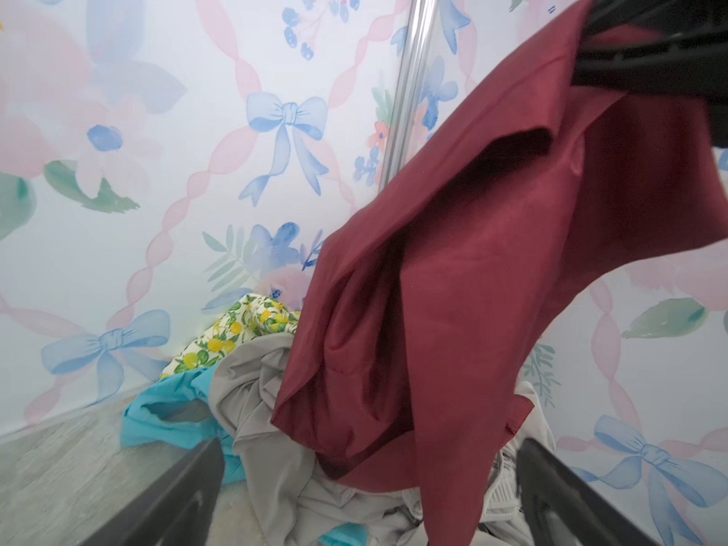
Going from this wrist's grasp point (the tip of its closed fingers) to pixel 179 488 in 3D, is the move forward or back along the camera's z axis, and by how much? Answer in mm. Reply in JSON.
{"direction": "back", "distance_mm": 22}

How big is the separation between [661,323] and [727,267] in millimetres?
89

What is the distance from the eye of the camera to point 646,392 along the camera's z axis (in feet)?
1.385

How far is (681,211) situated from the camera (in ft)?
0.381

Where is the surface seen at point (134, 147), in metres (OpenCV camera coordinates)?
(-0.280, -0.143, 0.381)

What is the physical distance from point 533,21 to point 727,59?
49.7 cm

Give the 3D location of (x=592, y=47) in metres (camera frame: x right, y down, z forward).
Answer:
(0.086, -0.079, 0.115)

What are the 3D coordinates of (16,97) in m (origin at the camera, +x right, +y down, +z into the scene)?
(-0.338, -0.160, 0.307)

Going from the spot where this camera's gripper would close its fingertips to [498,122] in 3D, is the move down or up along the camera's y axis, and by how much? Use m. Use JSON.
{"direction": "up", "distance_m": 0.101}

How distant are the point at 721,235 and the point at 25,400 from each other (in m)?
0.653

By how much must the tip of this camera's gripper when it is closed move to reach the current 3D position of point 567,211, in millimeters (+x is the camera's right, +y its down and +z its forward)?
(72, -73, 15)

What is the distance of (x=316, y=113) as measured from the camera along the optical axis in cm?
52.4

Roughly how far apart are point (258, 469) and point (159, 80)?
445 mm

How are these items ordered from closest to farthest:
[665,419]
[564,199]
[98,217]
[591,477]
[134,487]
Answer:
1. [564,199]
2. [134,487]
3. [98,217]
4. [665,419]
5. [591,477]

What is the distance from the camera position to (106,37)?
333mm

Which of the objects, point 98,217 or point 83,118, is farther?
point 98,217

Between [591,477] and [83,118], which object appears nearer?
[83,118]

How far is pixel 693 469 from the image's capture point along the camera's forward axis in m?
0.400

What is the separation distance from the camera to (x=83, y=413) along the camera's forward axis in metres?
0.416

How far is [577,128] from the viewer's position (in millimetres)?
107

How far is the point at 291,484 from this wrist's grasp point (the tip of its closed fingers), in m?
0.319

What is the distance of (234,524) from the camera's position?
1.095ft

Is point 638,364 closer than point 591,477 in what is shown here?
Yes

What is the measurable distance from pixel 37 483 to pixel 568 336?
28.14 inches

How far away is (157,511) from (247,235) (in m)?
0.495

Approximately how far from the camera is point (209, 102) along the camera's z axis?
16.38 inches

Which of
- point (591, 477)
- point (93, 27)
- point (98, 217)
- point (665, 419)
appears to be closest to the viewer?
point (93, 27)
